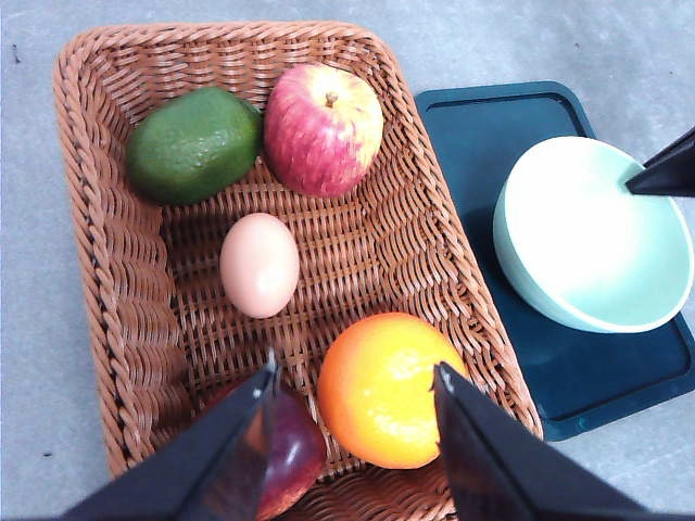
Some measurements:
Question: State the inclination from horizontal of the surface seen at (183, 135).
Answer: 14°

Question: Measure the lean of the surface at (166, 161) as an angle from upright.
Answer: 53°

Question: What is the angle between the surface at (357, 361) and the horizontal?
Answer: 35°

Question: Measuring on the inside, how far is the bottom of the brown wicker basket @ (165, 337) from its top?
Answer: 5.6cm

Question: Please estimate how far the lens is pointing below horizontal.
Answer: 65°

